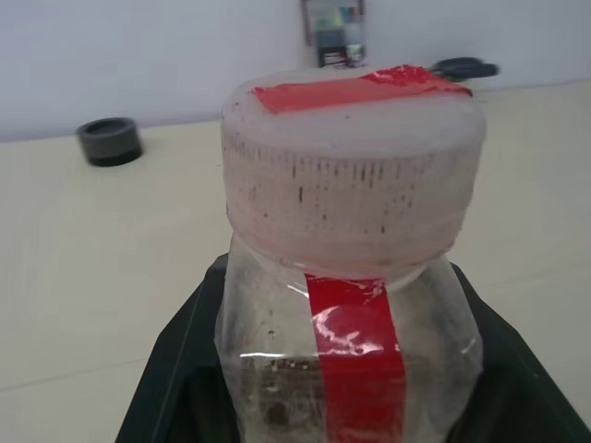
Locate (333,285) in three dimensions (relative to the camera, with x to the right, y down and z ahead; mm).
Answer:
(6, 11, 62)

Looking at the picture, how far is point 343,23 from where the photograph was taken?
46.2 cm

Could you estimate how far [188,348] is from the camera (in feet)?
0.203

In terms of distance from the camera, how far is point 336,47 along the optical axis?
1.508 ft

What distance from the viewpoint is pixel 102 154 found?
15.62 inches

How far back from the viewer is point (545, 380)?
62 millimetres

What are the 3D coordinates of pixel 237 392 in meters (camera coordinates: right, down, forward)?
(-0.010, 0.029, 0.061)

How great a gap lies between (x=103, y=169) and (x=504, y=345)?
16.92 inches

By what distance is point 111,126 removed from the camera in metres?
0.424

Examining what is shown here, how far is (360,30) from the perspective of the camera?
0.467 meters

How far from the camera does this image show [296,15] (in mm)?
485

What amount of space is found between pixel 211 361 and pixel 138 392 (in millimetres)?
12

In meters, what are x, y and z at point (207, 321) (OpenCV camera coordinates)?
(-0.016, 0.018, 0.066)

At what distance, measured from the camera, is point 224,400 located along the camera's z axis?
2.43 inches
